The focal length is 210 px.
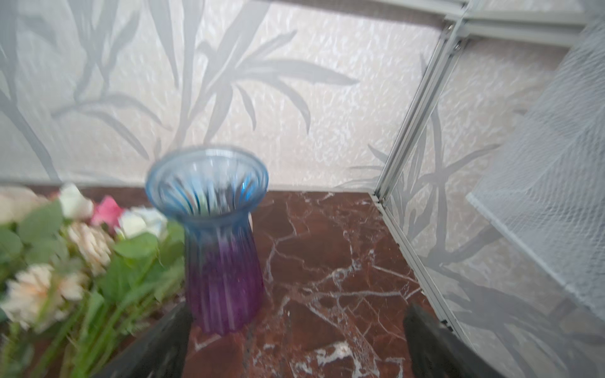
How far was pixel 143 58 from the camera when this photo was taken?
38.2 centimetres

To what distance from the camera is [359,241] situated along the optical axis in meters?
0.451

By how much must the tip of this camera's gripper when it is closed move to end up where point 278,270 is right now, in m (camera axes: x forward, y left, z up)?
(0.289, 0.028, -0.083)

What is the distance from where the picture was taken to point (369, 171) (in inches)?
23.40

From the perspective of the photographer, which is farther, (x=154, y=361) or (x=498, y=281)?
(x=498, y=281)

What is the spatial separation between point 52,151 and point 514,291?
2.907 ft

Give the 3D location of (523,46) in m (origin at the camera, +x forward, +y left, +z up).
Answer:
(0.306, -0.330, 0.195)

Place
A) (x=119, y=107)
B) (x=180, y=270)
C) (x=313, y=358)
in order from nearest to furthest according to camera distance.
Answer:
(x=313, y=358)
(x=180, y=270)
(x=119, y=107)

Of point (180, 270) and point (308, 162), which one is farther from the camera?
point (308, 162)

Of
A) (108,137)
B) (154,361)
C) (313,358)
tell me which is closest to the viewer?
(154,361)

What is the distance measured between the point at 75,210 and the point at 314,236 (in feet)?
1.352

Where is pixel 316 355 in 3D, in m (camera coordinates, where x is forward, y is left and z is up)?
(0.297, -0.031, -0.216)

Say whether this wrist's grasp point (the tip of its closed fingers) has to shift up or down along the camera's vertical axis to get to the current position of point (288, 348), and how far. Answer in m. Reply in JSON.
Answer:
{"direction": "down", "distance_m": 0.158}

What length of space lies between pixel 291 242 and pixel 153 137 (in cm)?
36.9

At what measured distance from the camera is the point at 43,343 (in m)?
0.275

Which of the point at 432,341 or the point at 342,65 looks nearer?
the point at 432,341

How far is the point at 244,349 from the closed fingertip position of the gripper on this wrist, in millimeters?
260

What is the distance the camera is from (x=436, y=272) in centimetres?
44.7

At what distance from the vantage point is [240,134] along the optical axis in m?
0.488

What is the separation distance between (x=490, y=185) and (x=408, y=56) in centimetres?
30.9

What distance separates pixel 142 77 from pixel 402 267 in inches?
23.73

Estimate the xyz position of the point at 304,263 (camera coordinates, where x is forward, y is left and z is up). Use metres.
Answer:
(0.399, -0.019, -0.128)

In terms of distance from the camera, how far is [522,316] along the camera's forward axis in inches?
11.96

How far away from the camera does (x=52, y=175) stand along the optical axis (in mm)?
488

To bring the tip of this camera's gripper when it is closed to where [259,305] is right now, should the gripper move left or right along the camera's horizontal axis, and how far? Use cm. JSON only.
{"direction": "left", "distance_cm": 5.4}

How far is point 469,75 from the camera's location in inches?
15.07

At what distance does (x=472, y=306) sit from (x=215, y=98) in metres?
0.604
